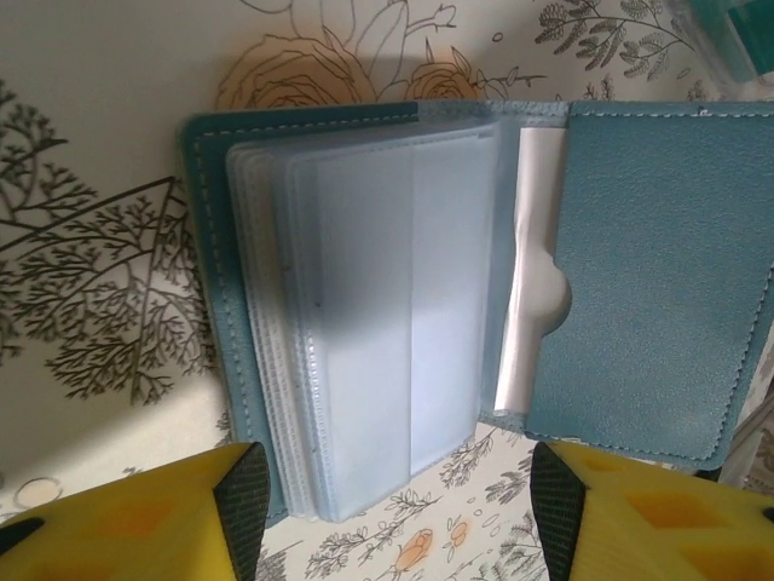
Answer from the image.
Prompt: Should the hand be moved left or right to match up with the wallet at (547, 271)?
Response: right

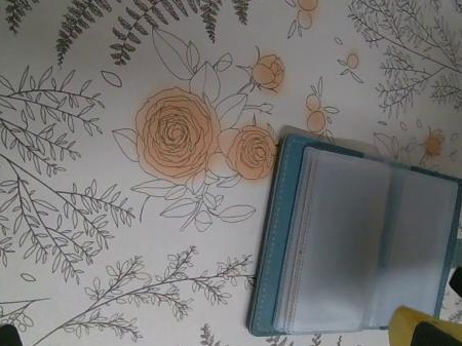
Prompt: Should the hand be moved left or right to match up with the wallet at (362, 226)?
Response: right

